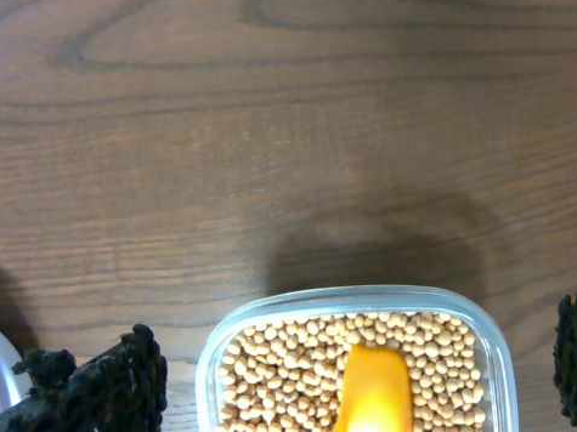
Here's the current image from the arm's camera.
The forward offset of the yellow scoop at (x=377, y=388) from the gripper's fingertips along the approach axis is 6.7 cm.
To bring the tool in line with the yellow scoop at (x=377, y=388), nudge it right.
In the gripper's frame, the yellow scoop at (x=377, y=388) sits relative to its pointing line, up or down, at 8.7 cm down.
